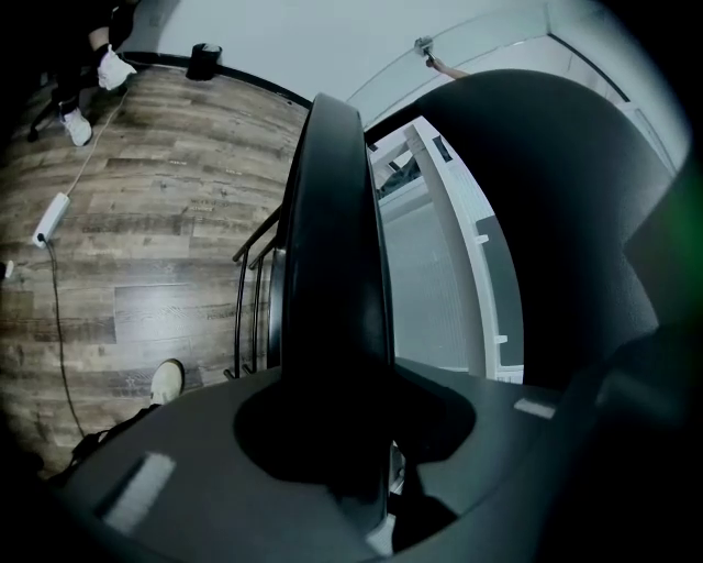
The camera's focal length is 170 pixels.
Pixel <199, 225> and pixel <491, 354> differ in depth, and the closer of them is pixel <491, 354>.
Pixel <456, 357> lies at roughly 86 cm from the camera.
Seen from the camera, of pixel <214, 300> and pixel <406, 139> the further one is pixel <214, 300>.
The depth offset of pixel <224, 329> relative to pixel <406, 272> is -54 cm.
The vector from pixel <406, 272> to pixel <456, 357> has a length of 64 cm.
